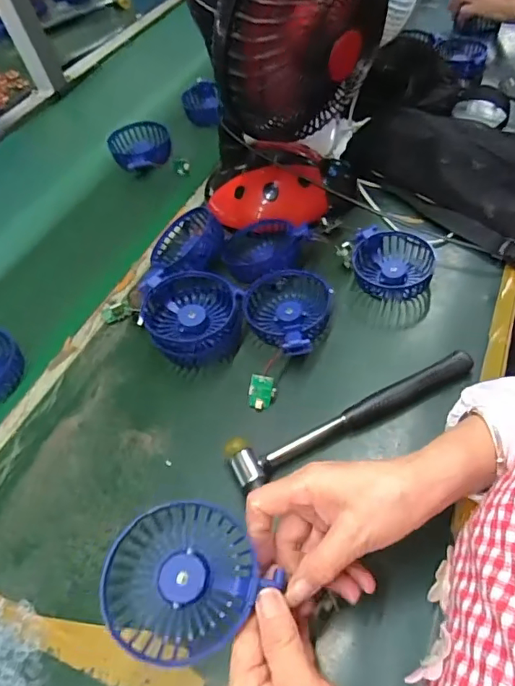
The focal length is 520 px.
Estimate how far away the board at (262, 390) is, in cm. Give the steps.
Edge pixels: (261, 374), (261, 411)
True span ≈ 3.4 cm
Span in the image = 411 - 374 = 37 px
Distance = focal length · true span / span in the image = 520 · 3.4 / 37 = 47.8 cm
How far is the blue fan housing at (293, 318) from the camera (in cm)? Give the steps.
Edge pixels: (243, 312), (332, 312)
True span ≈ 9.5 cm
Span in the image = 332 - 243 = 89 px
Distance = focal length · true span / span in the image = 520 · 9.5 / 89 = 55.5 cm
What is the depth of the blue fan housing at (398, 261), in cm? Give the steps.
Edge pixels: (351, 265), (435, 265)
True span ≈ 9.4 cm
Span in the image = 435 - 351 = 84 px
Distance = focal length · true span / span in the image = 520 · 9.4 / 84 = 58.2 cm
